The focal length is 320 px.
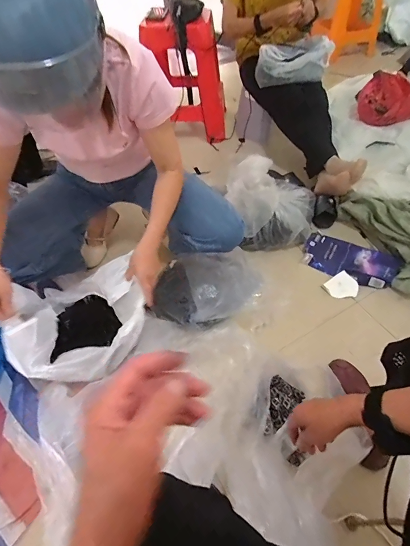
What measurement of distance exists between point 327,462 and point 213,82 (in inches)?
62.06

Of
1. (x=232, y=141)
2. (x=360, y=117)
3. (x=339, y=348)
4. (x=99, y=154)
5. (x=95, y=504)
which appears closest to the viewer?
(x=95, y=504)

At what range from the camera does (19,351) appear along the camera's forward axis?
777 millimetres

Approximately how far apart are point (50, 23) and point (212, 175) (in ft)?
2.891

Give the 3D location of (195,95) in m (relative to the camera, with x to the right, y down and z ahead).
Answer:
(-0.056, -1.041, 1.856)

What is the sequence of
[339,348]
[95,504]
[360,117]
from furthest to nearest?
[360,117] → [339,348] → [95,504]

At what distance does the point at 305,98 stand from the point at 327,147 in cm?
20.4

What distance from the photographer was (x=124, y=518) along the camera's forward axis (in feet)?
0.665

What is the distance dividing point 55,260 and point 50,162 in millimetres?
329

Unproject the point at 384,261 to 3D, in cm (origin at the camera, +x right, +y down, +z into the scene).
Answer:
(58.1, -3.8, 101.6)

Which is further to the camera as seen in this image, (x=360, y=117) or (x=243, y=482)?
(x=360, y=117)

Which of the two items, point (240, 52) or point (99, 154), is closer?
point (99, 154)

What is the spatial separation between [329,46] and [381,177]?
612 mm

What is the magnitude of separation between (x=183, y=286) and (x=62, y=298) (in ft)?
1.134

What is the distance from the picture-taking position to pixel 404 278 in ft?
3.197

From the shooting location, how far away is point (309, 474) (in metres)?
0.620

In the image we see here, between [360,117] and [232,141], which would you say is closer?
[360,117]

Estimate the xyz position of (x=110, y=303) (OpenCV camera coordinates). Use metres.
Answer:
(-0.248, 0.079, 0.872)

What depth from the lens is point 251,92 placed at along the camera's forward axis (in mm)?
1480

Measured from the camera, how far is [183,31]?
1.297 metres

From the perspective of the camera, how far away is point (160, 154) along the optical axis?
800 millimetres

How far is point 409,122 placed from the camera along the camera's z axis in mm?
1239

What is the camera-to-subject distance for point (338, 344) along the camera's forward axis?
94.5cm
